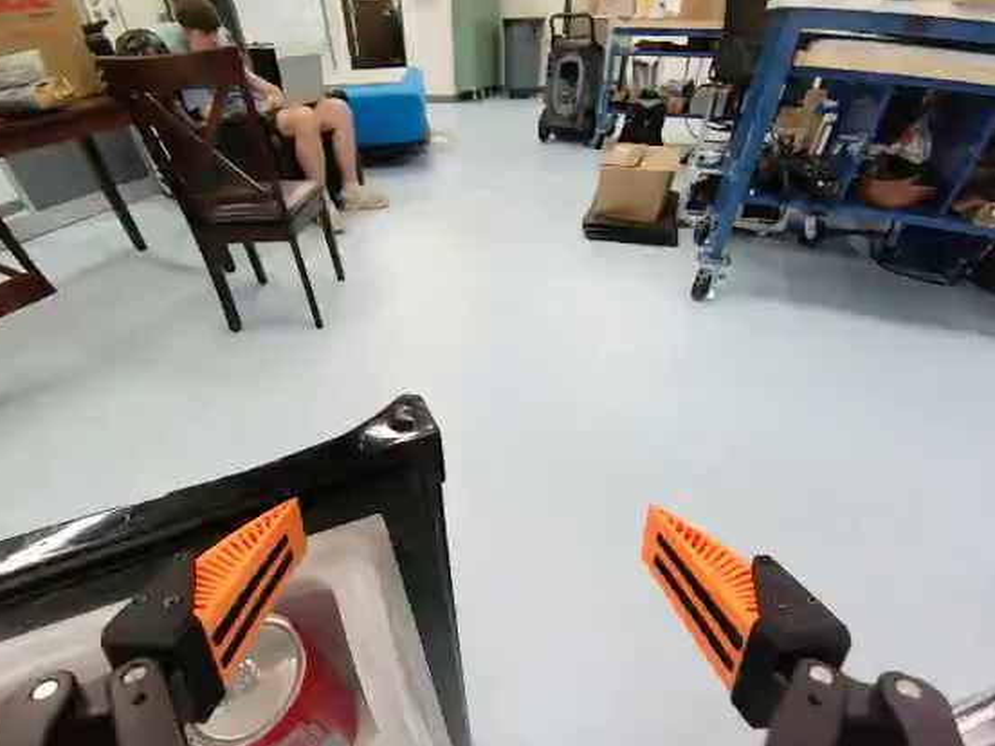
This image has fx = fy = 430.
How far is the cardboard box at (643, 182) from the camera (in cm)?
230.5
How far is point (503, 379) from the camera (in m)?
1.495
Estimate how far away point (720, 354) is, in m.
1.574
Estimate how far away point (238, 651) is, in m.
0.130
